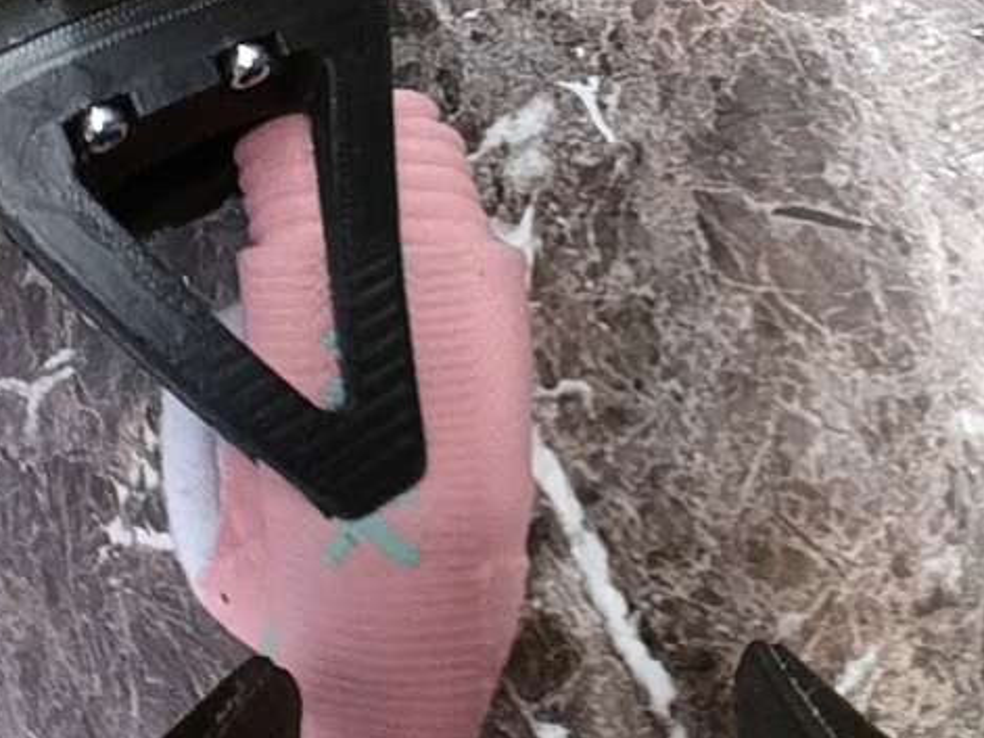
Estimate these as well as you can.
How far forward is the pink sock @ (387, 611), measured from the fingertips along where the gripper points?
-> 0.8 cm
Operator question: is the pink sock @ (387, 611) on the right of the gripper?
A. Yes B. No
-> B
